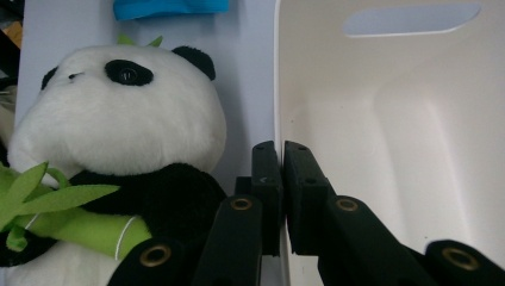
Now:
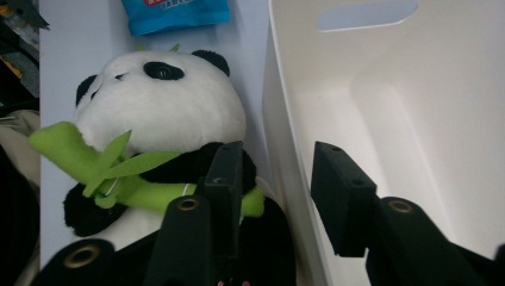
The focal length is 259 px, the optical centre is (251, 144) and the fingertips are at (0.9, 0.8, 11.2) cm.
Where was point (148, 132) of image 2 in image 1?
[95, 150]
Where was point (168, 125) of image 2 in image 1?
[121, 142]
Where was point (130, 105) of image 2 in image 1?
[75, 116]
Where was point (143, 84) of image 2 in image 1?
[96, 89]
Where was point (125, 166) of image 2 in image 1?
[44, 201]
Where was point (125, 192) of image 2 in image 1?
[51, 226]
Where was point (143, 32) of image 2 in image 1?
[129, 17]
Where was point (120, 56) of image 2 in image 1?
[81, 50]
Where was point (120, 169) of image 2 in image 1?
[37, 205]
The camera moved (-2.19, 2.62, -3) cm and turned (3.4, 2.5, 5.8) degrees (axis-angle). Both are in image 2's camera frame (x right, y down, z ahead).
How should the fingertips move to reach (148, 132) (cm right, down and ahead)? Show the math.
In image 1: (95, 150)
Lens distortion: small
Without the rotation = (95, 150) rotated by (-3.4, -2.5, -5.8) degrees = (81, 183)
Parallax in x = 81 - 148 = -67 px
Pixels from centre = 81 - 251 = -170 px
Depth = (focal length · move right - pixels from centre · move ahead) / parallax = (259 · (-2.19) - (-170) · (-3)) / (-67) = (-567.21 - 510) / (-67) = -1077.21 / (-67) = 16.1 cm
Right of the camera = (x - centre x) · depth / focal length = (148 - 251) · 16.1 / 259 = -6.4 cm
Down from the camera = (y - centre y) · depth / focal length = (132 - 144) · 16.1 / 259 = -0.7 cm
Offset = (right, down, depth) - fingertips = (-6.4, -0.7, 16.1) - (0.9, 0.8, 11.2) = (-7.3, -1.5, 4.9) cm
Is that point where the fingertips would close? no
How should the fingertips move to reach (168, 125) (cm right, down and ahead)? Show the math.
In image 1: (121, 142)
Lens distortion: small
Without the rotation = (121, 142) rotated by (-3.4, -2.5, -5.8) degrees = (107, 172)
Parallax in x = 107 - 168 = -61 px
Pixels from centre = 107 - 251 = -144 px
Depth = (focal length · move right - pixels from centre · move ahead) / parallax = (259 · (-2.19) - (-144) · (-3)) / (-61) = (-567.21 - 432) / (-61) = -999.21 / (-61) = 16.4 cm
Right of the camera = (x - centre x) · depth / focal length = (168 - 251) · 16.4 / 259 = -5.3 cm
Down from the camera = (y - centre y) · depth / focal length = (125 - 144) · 16.4 / 259 = -1.2 cm
Offset = (right, down, depth) - fingertips = (-5.3, -1.2, 16.4) - (0.9, 0.8, 11.2) = (-6.2, -2.0, 5.2) cm
Is that point where the fingertips would close? no
